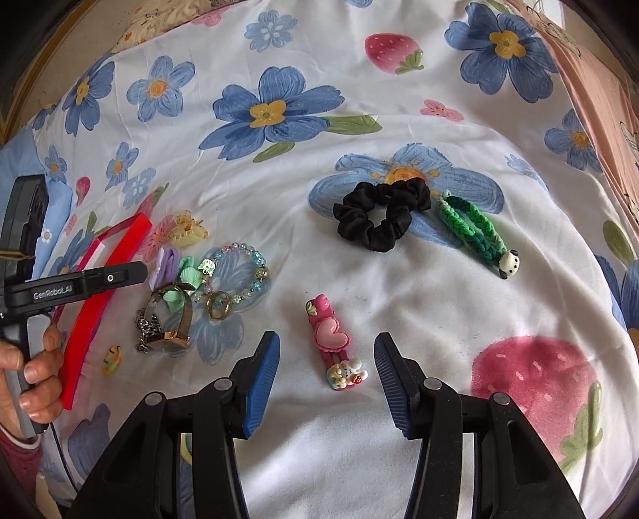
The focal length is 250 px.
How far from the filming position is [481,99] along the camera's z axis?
30.5 cm

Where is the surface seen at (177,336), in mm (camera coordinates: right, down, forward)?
(-109, 47, 156)

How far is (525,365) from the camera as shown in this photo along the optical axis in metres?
0.104

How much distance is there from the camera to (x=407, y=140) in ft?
0.891

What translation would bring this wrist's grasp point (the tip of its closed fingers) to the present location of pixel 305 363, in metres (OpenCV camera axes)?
(-0.012, 0.017, 0.009)

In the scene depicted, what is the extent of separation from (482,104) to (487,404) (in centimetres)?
50.1

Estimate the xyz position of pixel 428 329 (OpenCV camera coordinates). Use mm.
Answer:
(62, 33, 135)

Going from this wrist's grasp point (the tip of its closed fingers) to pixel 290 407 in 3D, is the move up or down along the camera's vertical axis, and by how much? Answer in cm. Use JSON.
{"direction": "down", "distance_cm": 3.9}

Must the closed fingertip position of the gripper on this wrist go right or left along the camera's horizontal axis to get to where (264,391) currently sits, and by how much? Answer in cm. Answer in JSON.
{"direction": "left", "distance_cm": 2.4}

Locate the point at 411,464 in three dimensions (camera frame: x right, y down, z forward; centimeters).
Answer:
(4.2, 9.2, 8.7)

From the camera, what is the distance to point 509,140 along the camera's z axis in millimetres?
291

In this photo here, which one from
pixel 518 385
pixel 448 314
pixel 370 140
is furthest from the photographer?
pixel 370 140

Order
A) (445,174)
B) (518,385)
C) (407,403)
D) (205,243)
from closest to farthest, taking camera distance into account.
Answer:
(407,403) → (518,385) → (445,174) → (205,243)

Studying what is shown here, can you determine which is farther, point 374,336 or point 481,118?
point 481,118

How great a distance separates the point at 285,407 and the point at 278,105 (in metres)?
0.471

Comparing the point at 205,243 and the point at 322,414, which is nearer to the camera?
the point at 322,414

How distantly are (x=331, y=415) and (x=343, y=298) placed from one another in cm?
7.5

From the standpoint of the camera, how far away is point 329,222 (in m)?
0.198

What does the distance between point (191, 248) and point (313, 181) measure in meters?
0.143

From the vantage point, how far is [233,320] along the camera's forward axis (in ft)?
0.553

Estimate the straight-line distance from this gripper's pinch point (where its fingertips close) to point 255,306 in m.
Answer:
0.067

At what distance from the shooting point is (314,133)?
1.052 feet

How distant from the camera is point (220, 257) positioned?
210mm

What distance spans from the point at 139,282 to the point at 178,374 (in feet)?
0.294

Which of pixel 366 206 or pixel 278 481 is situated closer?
pixel 278 481

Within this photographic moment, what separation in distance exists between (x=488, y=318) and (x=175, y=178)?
1.538 feet

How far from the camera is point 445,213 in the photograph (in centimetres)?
17.2
